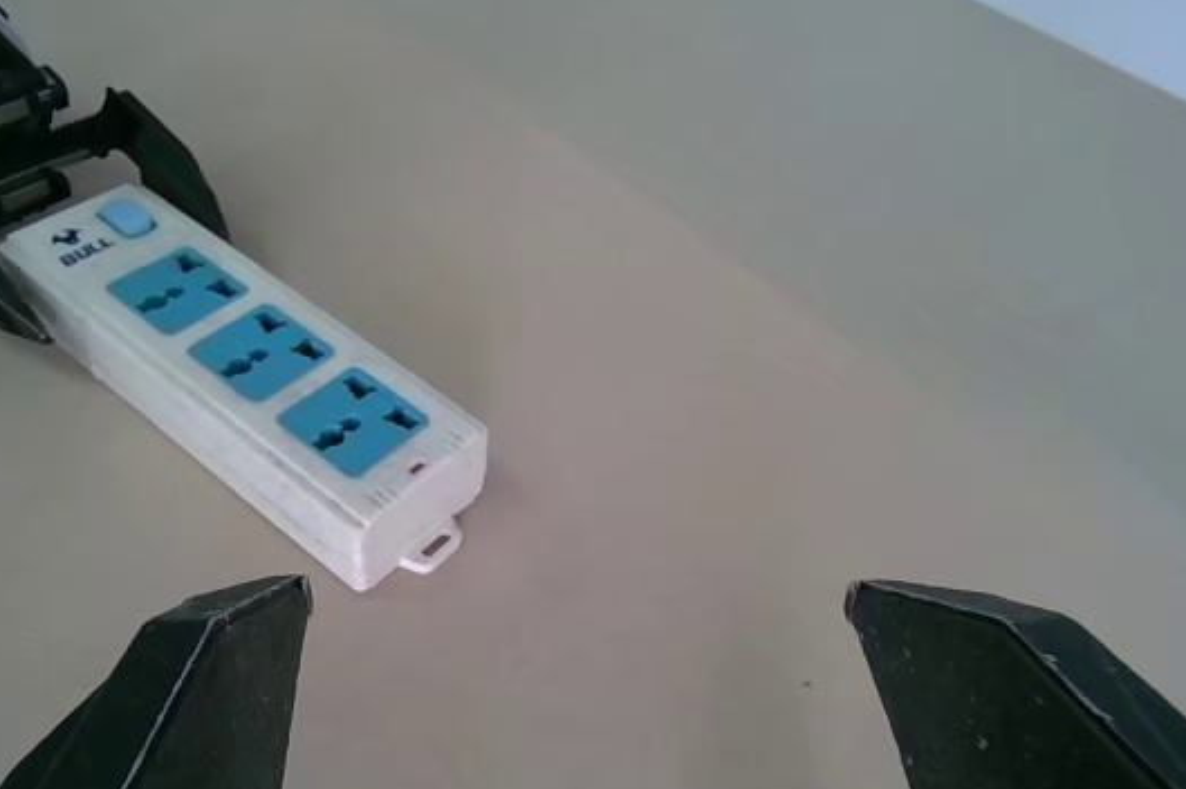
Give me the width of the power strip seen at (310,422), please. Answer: approximately 2.5 in
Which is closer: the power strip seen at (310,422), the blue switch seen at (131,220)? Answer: the power strip
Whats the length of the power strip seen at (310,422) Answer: approximately 7.1 in
